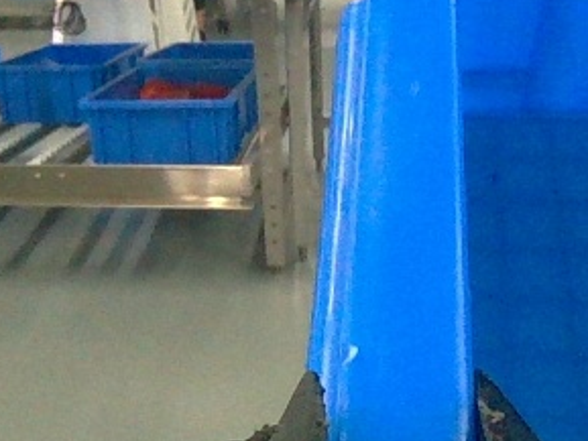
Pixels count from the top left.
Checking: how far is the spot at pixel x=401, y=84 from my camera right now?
Roughly 4.8 inches from the viewpoint.
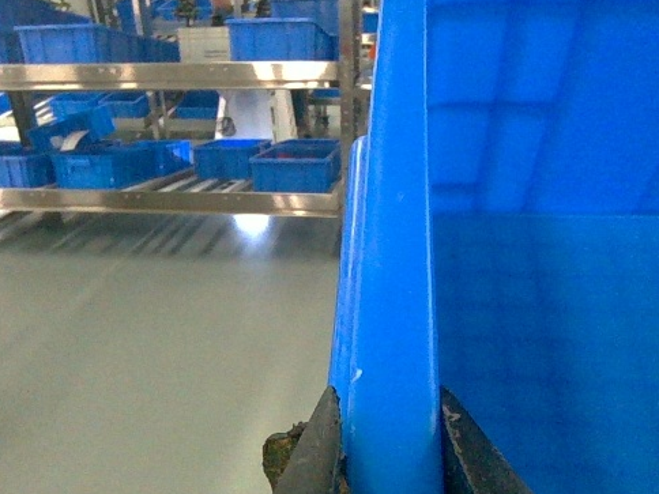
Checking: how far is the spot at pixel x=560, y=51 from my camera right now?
Roughly 9.3 inches from the viewpoint.
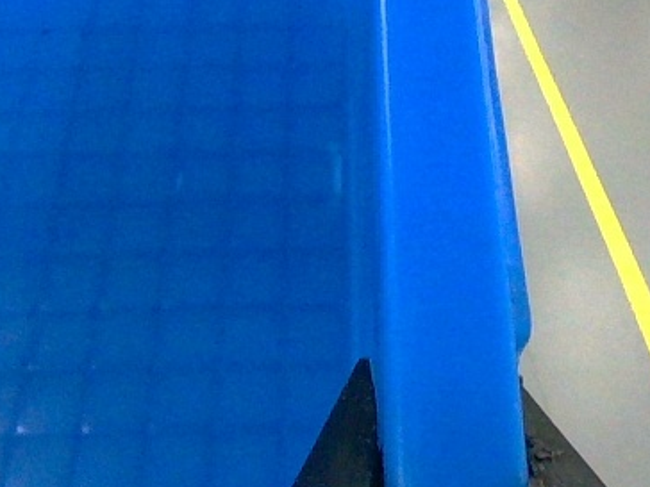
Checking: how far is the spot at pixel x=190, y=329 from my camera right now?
Roughly 10.0 inches from the viewpoint.
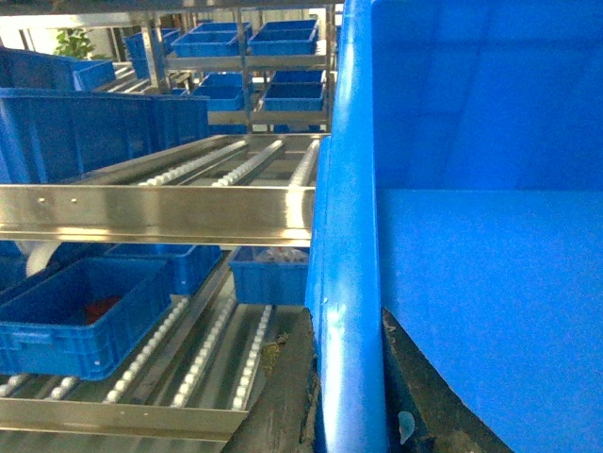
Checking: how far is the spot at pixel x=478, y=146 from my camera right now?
Roughly 10.7 inches from the viewpoint.
